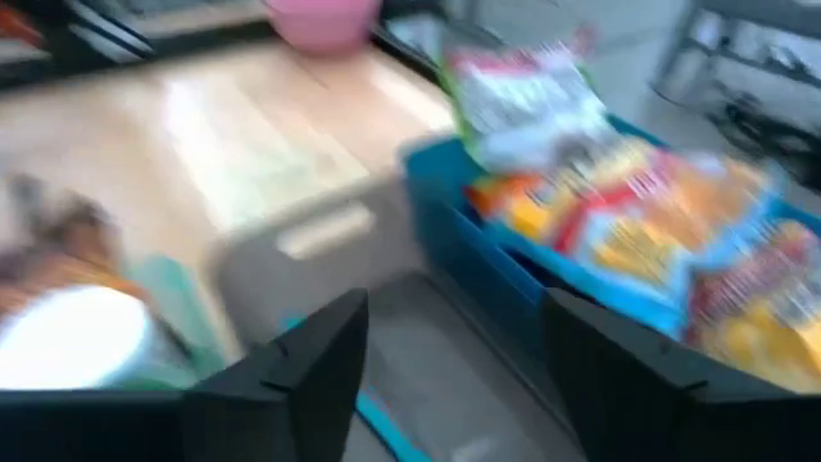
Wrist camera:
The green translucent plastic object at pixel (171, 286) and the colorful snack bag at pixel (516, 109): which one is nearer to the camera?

the green translucent plastic object

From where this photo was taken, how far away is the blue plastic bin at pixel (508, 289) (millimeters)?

234 mm

